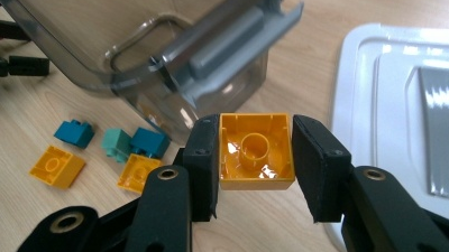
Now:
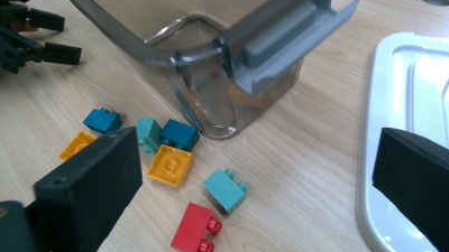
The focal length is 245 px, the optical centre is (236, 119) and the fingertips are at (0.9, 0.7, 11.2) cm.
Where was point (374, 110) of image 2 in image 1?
[339, 106]
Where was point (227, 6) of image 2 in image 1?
[196, 4]
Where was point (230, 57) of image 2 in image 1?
[169, 75]
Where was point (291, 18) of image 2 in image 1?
[236, 26]
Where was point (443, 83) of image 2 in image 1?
[407, 75]
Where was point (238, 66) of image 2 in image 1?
[185, 79]
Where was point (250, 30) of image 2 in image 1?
[191, 44]
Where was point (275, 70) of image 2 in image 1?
[217, 82]
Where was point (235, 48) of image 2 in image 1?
[174, 65]
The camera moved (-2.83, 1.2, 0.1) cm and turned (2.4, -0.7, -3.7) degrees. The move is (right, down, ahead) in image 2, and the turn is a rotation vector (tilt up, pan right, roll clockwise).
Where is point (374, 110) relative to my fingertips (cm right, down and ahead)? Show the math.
Same point in image 1: (339, 106)
Lens distortion: small
Corrected for the turn = (339, 106) rotated by (-2.4, 0.7, 3.7) degrees = (343, 123)
Disparity in x = 343 − 374 = -31 px
Pixels from centre = 343 − 236 = 107 px
Depth = (focal length × move right − pixels from centre × move ahead) ÷ disparity = (245 × (-2.83) − 107 × 0.1) ÷ (-31) = (-693.35 − 10.7) ÷ (-31) = -704.05 ÷ (-31) = 22.7 cm
Right of the camera = (x − centre x) × depth ÷ focal length = (374 − 236) × 22.7 ÷ 245 = 12.8 cm
Down from the camera = (y − centre y) × depth ÷ focal length = (110 − 119) × 22.7 ÷ 245 = -0.8 cm
From the fingertips = (right, down, depth) − fingertips = (12.8, -0.8, 22.7) − (0.9, 0.7, 11.2) = (11.9, -1.5, 11.5) cm
Would the fingertips close on that exact spot? no
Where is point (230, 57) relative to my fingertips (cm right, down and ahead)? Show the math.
Same point in image 1: (169, 75)
Lens distortion: small
Corrected for the turn = (169, 75) rotated by (-2.4, 0.7, 3.7) degrees = (175, 82)
Disparity in x = 175 − 230 = -55 px
Pixels from centre = 175 − 236 = -61 px
Depth = (focal length × move right − pixels from centre × move ahead) ÷ disparity = (245 × (-2.83) − (-61) × 0.1) ÷ (-55) = (-693.35 − (-6.1)) ÷ (-55) = -687.25 ÷ (-55) = 12.5 cm
Right of the camera = (x − centre x) × depth ÷ focal length = (230 − 236) × 12.5 ÷ 245 = -0.3 cm
Down from the camera = (y − centre y) × depth ÷ focal length = (57 − 119) × 12.5 ÷ 245 = -3.2 cm
From the fingertips = (right, down, depth) − fingertips = (-0.3, -3.2, 12.5) − (0.9, 0.7, 11.2) = (-1.2, -3.9, 1.3) cm
Would the fingertips close on that exact spot? no
